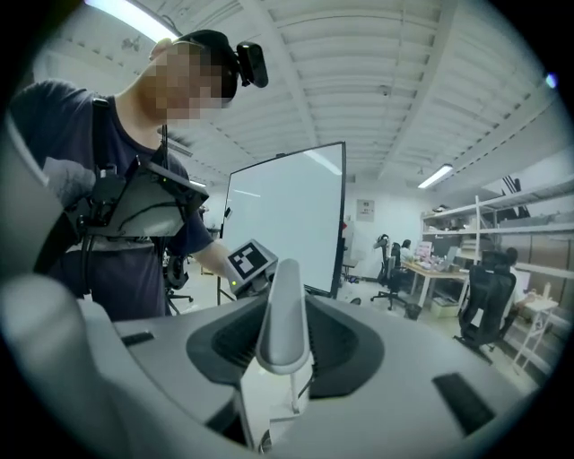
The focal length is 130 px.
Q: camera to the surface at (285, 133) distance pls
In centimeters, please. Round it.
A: About 222 centimeters.
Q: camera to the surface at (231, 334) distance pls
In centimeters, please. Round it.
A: About 6 centimeters.
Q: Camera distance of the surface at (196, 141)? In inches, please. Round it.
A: 97 inches, roughly.
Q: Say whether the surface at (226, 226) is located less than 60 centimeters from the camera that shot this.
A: nope
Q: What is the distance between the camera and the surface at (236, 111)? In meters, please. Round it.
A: Its depth is about 1.70 meters.
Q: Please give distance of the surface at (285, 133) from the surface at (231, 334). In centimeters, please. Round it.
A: Somewhere around 282 centimeters.
